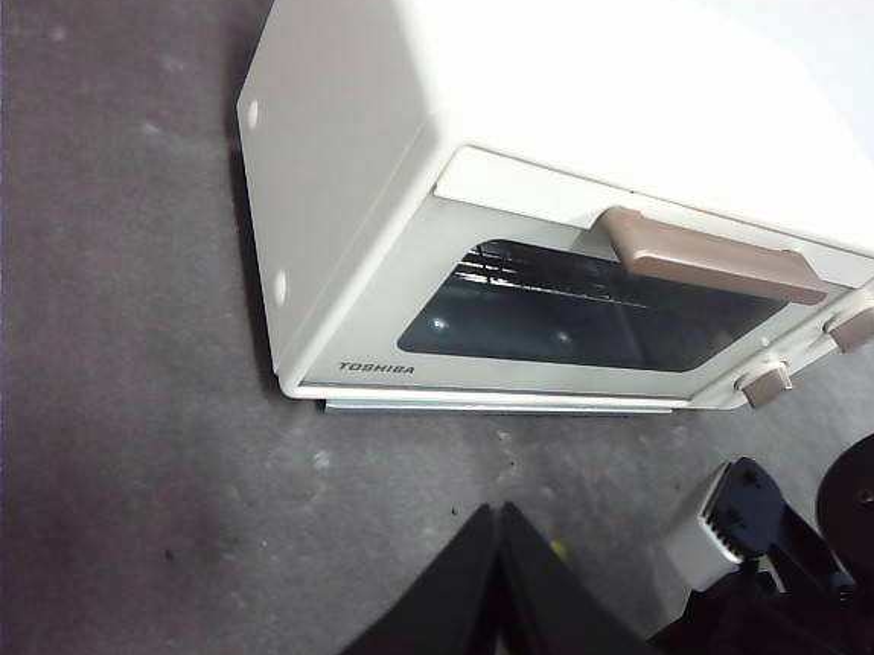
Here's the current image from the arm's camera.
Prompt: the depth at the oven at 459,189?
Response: 243 mm, roughly.

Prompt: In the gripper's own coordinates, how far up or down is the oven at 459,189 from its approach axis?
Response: It's 41 mm up.

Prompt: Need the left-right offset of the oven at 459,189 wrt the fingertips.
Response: 15 mm to the left.

